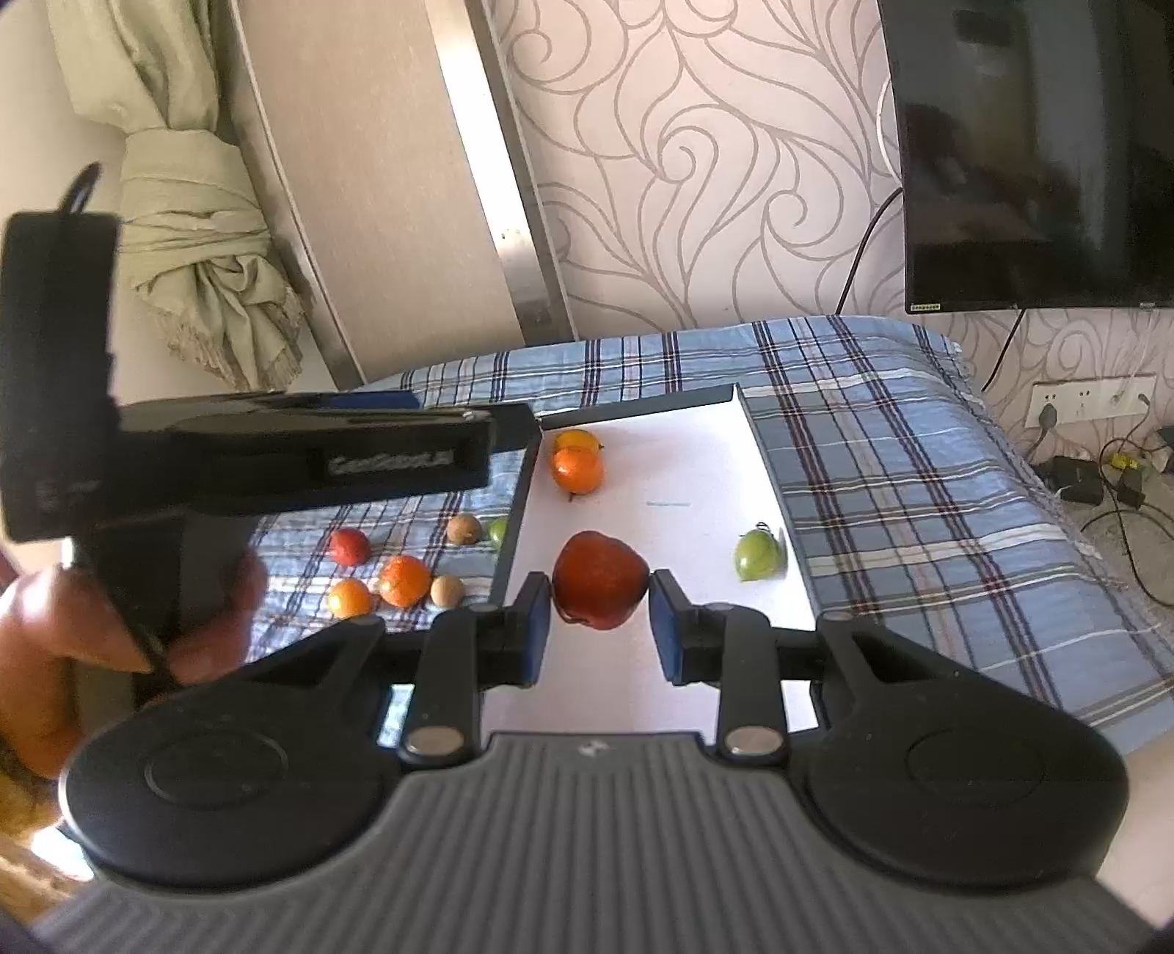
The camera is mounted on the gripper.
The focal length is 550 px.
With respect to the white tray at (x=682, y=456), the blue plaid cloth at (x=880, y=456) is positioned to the right in the frame.
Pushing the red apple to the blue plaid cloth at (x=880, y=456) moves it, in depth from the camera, farther
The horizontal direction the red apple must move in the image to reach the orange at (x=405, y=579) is left.
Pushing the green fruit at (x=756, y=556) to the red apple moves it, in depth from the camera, closer
